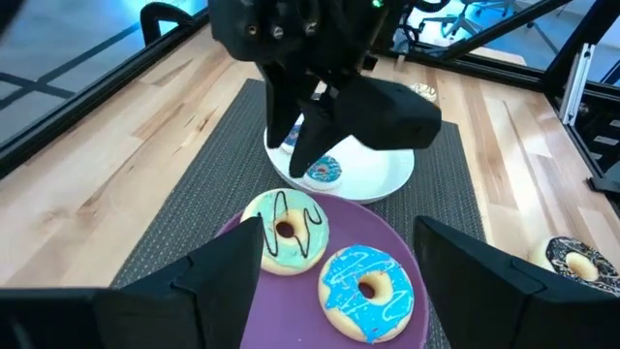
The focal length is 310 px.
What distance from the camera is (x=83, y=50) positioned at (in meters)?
2.051

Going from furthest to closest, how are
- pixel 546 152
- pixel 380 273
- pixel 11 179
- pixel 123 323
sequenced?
1. pixel 546 152
2. pixel 11 179
3. pixel 380 273
4. pixel 123 323

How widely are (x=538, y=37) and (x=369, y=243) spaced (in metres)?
4.218

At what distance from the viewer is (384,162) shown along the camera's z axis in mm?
421

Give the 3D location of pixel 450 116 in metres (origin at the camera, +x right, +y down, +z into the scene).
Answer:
(0.239, -0.105, 0.539)

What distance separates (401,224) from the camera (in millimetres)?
357

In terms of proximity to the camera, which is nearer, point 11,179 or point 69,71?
point 11,179

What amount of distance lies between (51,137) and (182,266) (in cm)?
41.3

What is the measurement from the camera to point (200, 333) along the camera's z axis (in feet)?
0.204

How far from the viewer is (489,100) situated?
1.975 ft

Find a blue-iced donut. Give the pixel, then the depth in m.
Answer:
(323, 170), 0.370 m

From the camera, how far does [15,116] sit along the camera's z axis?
1532 mm

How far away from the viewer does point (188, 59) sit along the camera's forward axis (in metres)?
0.543

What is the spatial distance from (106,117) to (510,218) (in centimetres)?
53.5

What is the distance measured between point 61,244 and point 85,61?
221.6cm

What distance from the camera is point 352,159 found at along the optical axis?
0.417 m

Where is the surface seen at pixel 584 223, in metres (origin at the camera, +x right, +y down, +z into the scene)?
(0.354, 0.059, 0.403)

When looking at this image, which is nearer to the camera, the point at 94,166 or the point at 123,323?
the point at 123,323
